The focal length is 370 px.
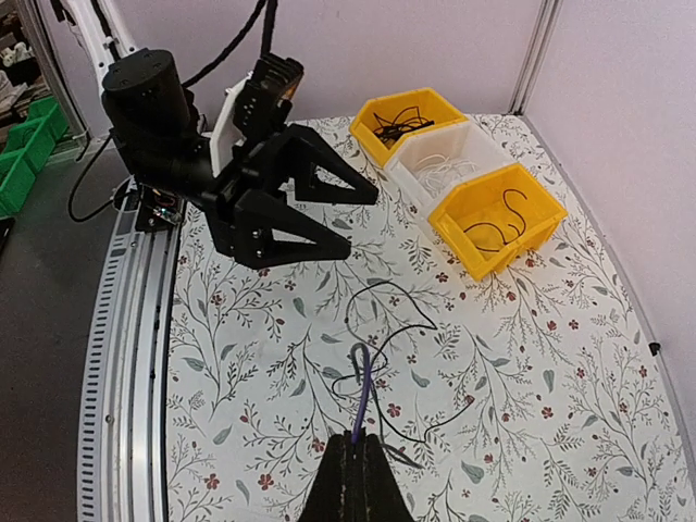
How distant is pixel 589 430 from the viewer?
37.8 cm

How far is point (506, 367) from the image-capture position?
433 mm

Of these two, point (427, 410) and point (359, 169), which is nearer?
point (427, 410)

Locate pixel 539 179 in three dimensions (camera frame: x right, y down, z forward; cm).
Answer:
(36.2, -14.9, 63.1)

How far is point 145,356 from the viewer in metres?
0.427

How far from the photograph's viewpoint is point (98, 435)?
1.179ft

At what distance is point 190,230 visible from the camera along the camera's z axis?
54.6cm

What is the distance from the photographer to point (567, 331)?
1.510 feet

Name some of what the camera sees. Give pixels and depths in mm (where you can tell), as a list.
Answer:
- yellow bin (495, 218): 567 mm
- cable (372, 389)
- white bin (451, 158): 639 mm
- floral mat (397, 321): 469 mm

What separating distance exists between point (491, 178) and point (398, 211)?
15.2 centimetres

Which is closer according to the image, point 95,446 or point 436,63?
point 95,446

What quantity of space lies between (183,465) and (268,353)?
176 mm

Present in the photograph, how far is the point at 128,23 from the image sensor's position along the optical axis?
0.511 m

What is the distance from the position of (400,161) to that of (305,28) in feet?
1.061

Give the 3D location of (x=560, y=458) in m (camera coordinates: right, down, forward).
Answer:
(0.261, 0.247, 0.362)

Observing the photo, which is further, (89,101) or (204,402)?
(89,101)

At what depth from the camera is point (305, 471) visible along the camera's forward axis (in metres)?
0.362

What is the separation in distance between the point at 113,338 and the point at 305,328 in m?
0.273
